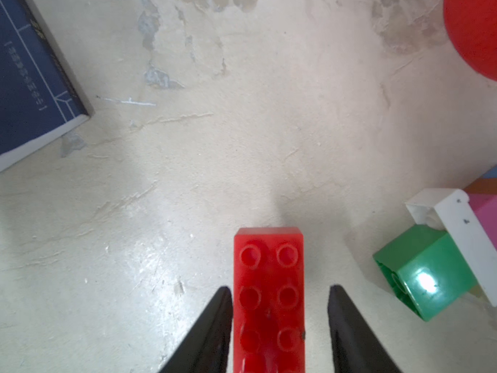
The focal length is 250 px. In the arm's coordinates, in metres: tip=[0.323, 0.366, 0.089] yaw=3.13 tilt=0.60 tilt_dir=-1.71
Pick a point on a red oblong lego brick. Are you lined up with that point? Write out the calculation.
Red oblong lego brick: pixel (268, 250)
Where the gripper would land if lowered vertically: (279, 291)
Error right in the picture: about -0.005 m
Error up in the picture: about 0.016 m
Picture right, in the arm's axes = (cos(yaw), sin(yaw)) = (cos(3.13), sin(3.13)) = (-1.000, 0.012)
Picture up, in the arm's axes = (-sin(yaw), cos(yaw)) = (-0.012, -1.000)
Move = error right * picture right + error up * picture up = -0.005 * (-1.000, 0.012) + 0.016 * (-0.012, -1.000) = (0.005, -0.016) m
Target = tip + move = (0.323, 0.366) + (0.005, -0.016) = (0.328, 0.350) m
Distance to move = sqrt(0.005^2 + (-0.016)^2) = 0.017 m
Lined up (within 0.02 m)? 0.017 < 0.02, so yes
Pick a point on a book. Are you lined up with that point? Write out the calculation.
Book: pixel (9, 103)
Where the gripper would land if lowered vertically: (279, 291)
Error right in the picture: about -0.168 m
Error up in the picture: about 0.092 m
Picture right, in the arm's axes = (cos(yaw), sin(yaw)) = (cos(3.13), sin(3.13)) = (-1.000, 0.012)
Picture up, in the arm's axes = (-sin(yaw), cos(yaw)) = (-0.012, -1.000)
Move = error right * picture right + error up * picture up = -0.168 * (-1.000, 0.012) + 0.092 * (-0.012, -1.000) = (0.167, -0.094) m
Target = tip + move = (0.323, 0.366) + (0.167, -0.094) = (0.490, 0.272) m
Distance to move = sqrt(0.167^2 + (-0.094)^2) = 0.192 m
Lined up (within 0.02 m)? 0.192 >= 0.02, so no
